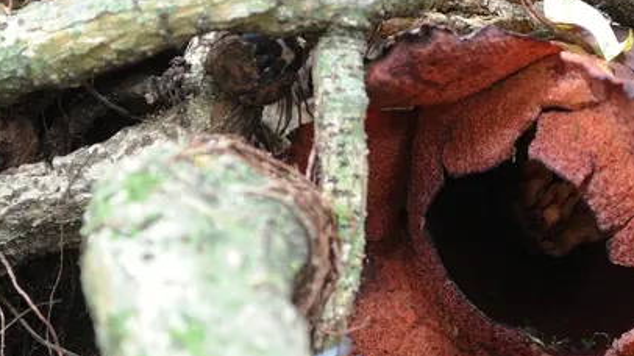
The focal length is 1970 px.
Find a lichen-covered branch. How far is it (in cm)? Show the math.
Pixel: (342, 163)
Endpoints: (339, 28), (342, 334)
Span in pixels = sqrt((342 - 339)^2 + (334 - 28)^2) = 306 px
True span: about 20.7 cm
Distance = focal length * true span / span in pixels = 1970 * 20.7 / 306 = 133.3 cm
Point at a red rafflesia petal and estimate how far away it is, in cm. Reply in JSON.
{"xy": [408, 350], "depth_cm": 149.7}
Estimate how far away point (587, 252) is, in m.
1.573
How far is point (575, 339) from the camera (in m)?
1.491
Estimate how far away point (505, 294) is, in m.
1.546
